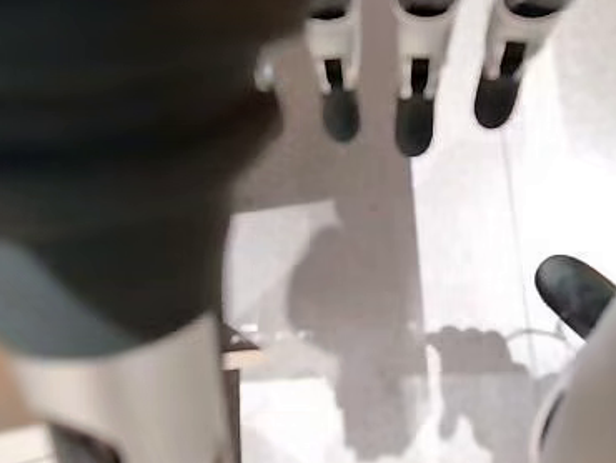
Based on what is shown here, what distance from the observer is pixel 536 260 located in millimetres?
583

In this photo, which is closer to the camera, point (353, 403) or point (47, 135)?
point (47, 135)

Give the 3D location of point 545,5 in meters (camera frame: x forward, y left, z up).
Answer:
(0.148, -0.066, 0.063)

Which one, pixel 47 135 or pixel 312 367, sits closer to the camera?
pixel 47 135

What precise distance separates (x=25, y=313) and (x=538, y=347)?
578mm

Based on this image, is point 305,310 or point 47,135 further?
point 305,310

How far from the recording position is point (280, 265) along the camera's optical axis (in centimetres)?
69.4

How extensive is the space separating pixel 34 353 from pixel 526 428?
0.58 m

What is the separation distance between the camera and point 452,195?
0.63 meters

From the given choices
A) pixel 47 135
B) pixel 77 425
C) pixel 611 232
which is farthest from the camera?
pixel 611 232

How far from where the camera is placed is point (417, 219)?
637 mm

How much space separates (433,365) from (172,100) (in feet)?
1.94

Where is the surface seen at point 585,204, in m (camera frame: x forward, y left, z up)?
(0.575, -0.310, 0.031)

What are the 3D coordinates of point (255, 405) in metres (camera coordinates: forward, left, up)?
(0.678, 0.068, -0.228)

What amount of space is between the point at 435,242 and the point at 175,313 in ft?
1.83

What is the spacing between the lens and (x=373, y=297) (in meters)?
0.64

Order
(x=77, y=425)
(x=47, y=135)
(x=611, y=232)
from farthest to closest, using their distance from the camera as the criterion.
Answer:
1. (x=611, y=232)
2. (x=77, y=425)
3. (x=47, y=135)

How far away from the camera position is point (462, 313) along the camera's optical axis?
60.1 cm

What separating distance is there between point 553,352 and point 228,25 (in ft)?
1.93

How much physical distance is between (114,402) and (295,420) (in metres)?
0.59

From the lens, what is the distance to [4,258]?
0.08 meters

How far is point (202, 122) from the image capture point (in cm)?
6.8

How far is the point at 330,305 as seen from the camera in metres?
0.66
